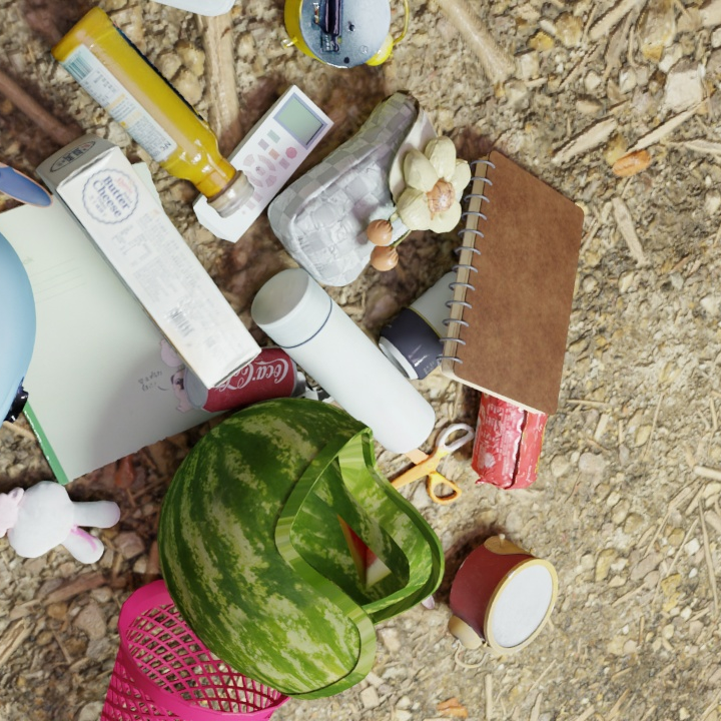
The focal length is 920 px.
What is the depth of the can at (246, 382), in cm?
85.1
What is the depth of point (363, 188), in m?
0.76
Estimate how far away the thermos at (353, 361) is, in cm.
88.2
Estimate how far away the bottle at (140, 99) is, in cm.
74.2
